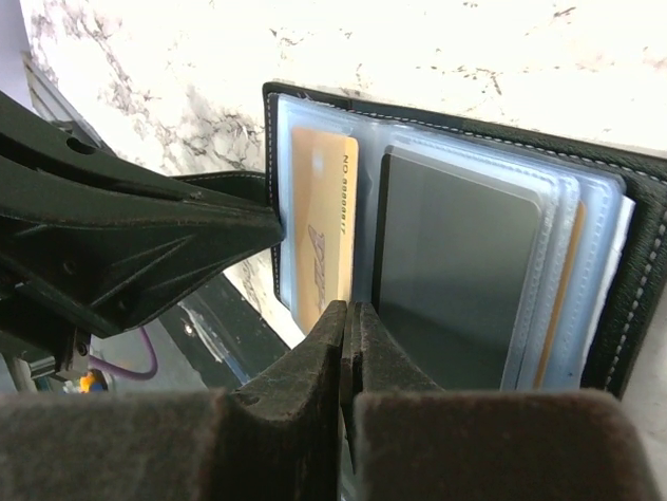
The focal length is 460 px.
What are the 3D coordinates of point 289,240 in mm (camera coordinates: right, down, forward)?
(-18, -4, 198)

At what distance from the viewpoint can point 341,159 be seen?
15.0cm

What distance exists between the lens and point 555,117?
4.09 inches

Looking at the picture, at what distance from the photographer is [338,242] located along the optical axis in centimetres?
16.2

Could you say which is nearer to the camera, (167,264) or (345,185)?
(345,185)

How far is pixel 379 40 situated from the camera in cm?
14.1

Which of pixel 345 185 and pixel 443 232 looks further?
pixel 345 185

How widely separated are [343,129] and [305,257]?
5.6 cm

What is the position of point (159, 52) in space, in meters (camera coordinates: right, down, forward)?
(-0.101, -0.115, 0.275)

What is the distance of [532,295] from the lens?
0.108 meters

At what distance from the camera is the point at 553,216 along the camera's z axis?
99 millimetres

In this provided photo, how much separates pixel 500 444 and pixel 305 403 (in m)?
0.043

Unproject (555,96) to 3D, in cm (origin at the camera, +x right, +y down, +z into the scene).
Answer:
(5.2, -3.6, 10.3)

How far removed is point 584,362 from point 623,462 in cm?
8.5

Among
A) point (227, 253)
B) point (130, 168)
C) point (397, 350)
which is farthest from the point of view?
point (227, 253)

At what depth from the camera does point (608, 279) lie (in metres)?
0.095

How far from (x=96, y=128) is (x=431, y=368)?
0.403m

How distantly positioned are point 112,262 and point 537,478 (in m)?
0.180

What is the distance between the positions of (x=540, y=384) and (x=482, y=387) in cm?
1.9

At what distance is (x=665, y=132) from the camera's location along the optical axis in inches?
3.42

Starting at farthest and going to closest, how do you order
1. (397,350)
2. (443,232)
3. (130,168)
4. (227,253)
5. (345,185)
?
1. (227,253)
2. (130,168)
3. (345,185)
4. (443,232)
5. (397,350)

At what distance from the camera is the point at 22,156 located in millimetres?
154
